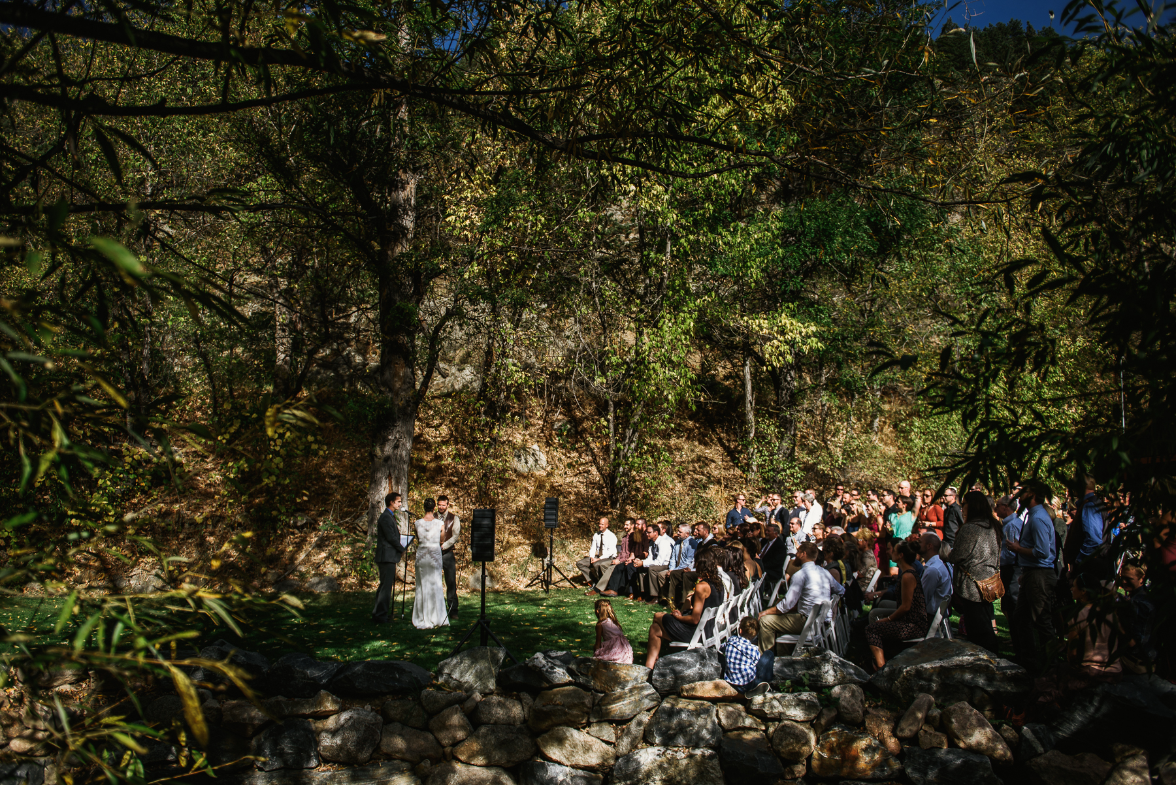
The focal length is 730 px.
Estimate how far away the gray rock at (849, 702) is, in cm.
566.0
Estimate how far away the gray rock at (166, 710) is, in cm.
602.7
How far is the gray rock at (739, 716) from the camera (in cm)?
587.5
